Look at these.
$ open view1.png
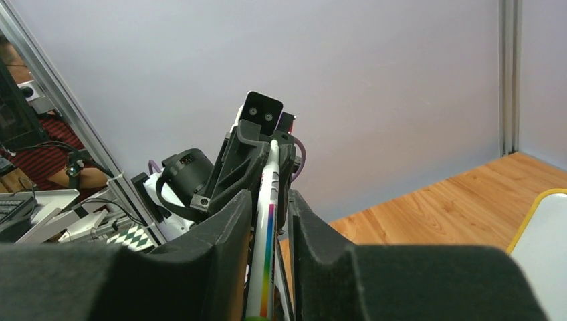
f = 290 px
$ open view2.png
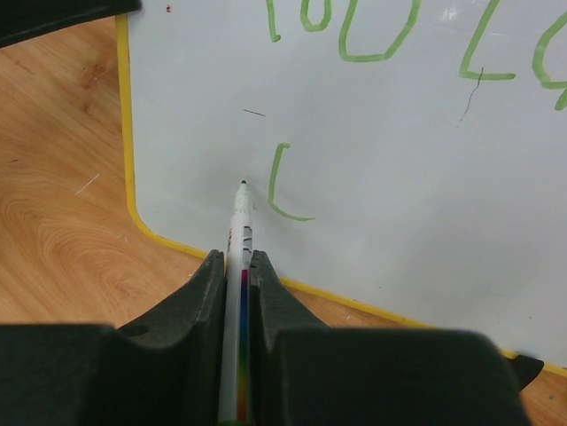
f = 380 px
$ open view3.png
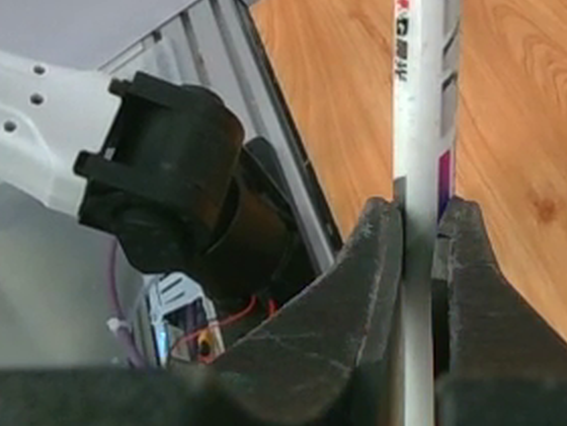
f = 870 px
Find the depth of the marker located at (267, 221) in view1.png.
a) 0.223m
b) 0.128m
b

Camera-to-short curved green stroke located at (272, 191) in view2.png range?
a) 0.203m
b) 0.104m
a

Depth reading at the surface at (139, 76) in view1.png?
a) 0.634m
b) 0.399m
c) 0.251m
a

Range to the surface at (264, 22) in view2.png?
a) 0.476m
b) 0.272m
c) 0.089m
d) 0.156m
d

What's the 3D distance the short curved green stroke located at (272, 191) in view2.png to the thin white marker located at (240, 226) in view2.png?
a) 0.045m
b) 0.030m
a

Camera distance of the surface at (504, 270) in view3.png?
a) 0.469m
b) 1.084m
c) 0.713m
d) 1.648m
a

